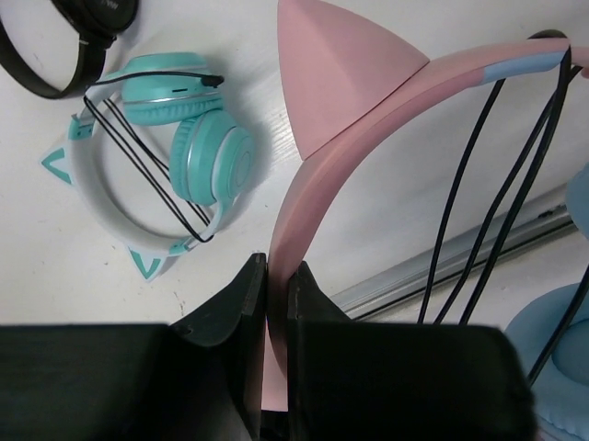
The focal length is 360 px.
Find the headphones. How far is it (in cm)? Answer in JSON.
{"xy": [167, 87], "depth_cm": 27.6}
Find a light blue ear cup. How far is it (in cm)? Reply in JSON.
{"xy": [213, 151], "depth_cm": 28.9}
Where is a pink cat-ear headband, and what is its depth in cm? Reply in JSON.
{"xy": [356, 82], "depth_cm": 10.2}
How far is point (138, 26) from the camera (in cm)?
34.0
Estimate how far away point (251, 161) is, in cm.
33.8
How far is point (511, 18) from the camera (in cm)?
28.6
